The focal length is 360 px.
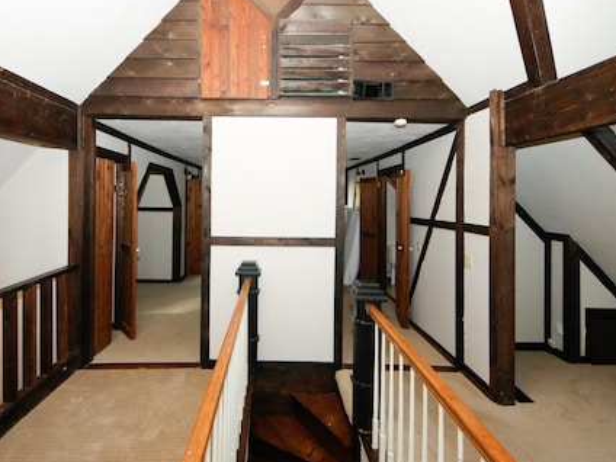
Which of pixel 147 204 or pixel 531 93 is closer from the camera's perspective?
pixel 531 93

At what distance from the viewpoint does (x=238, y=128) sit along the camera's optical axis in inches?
126

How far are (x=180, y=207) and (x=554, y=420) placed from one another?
20.5 ft

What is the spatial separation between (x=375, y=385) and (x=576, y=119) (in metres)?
1.98

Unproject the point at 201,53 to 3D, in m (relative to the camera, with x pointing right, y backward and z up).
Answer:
(-0.98, -3.05, 1.60)

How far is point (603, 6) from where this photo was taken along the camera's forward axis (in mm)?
2087

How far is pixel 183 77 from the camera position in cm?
305

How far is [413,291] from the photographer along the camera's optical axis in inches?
190

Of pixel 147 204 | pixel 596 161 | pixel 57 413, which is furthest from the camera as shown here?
pixel 147 204

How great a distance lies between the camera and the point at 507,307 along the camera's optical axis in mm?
3052

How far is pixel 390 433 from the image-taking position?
6.84 ft

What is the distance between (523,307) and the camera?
13.9 ft

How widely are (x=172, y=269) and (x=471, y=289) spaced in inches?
205

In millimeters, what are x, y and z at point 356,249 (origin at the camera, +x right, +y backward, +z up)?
(840, -7034, -338)

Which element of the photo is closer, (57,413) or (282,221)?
(57,413)

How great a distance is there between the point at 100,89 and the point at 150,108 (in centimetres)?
48

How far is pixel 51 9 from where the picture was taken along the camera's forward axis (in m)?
2.02

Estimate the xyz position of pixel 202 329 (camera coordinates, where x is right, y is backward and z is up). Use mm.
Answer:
(-1009, -3224, -913)

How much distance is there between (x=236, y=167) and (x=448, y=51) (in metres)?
1.98

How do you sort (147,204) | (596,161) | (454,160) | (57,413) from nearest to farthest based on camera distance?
(57,413), (596,161), (454,160), (147,204)

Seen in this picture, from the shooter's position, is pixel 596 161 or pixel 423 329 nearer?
pixel 596 161

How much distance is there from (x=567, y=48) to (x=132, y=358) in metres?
4.05

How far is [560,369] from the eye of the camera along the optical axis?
381 centimetres
